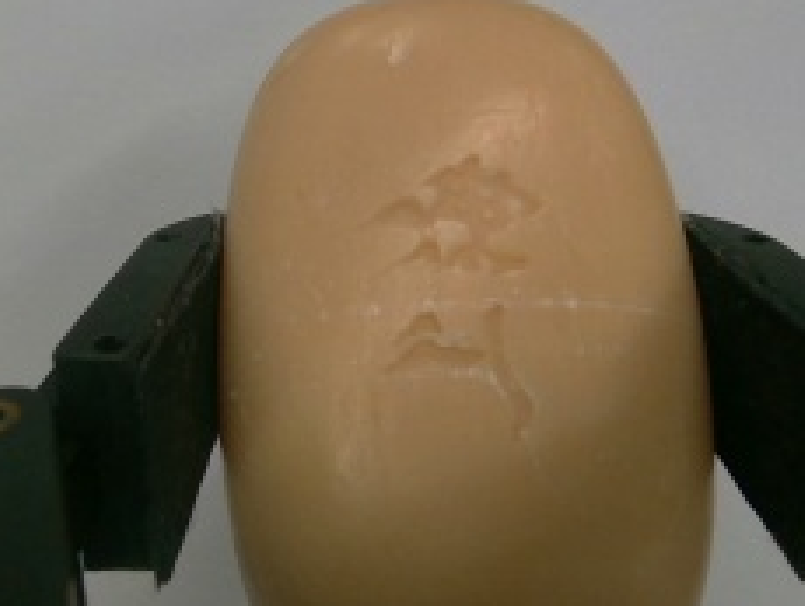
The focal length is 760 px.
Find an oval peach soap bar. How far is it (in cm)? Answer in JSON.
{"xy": [467, 411], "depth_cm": 7.2}
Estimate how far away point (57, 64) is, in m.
0.188
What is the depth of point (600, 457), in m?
0.073
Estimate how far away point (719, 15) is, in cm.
20.1
